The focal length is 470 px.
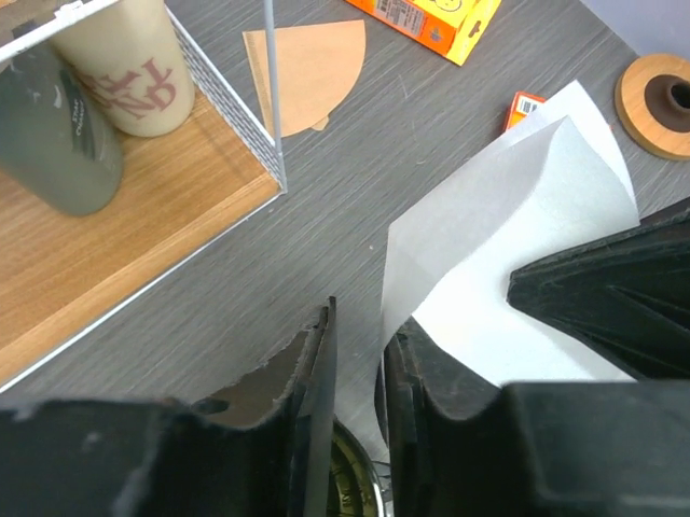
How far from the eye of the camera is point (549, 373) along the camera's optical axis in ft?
0.561

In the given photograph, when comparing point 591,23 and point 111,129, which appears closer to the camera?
point 111,129

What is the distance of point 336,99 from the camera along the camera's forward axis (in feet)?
1.429

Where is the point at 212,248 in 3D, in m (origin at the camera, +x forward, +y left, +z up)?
(0.391, 0.108, 0.008)

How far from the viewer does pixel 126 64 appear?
30.9 centimetres

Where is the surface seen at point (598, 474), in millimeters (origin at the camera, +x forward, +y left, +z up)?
(30, -17, -14)

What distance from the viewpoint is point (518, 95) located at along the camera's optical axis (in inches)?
16.88

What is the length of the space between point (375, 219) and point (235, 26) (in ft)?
0.756

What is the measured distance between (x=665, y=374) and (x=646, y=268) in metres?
0.038

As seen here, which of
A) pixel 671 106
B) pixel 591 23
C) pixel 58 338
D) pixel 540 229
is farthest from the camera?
pixel 591 23

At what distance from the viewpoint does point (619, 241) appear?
134mm

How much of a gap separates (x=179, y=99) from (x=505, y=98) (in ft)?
0.994

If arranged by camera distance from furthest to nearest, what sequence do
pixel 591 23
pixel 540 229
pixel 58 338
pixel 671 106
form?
pixel 591 23 > pixel 671 106 > pixel 58 338 > pixel 540 229

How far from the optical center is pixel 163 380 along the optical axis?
362 mm

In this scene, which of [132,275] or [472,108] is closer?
[132,275]

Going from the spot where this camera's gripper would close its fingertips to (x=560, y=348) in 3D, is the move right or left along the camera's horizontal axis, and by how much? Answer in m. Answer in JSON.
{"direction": "right", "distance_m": 0.074}

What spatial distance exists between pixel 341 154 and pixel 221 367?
209 mm

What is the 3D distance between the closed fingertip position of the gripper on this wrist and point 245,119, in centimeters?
25.3

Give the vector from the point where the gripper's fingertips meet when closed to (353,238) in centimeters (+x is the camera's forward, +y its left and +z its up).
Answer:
(25.5, -0.2, 3.6)

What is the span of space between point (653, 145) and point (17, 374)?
58.7 centimetres

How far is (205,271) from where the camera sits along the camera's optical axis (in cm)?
38.6

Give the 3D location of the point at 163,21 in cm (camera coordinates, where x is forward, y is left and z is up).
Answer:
(31.2, 11.9, 15.6)

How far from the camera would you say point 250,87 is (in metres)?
0.432

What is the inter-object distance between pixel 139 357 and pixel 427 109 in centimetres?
33.2

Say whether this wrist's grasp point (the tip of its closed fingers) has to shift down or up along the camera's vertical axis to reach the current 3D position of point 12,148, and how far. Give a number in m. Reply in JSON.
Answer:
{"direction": "up", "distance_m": 0.082}

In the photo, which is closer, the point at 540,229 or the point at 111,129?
the point at 540,229

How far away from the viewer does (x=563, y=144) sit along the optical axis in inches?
5.06
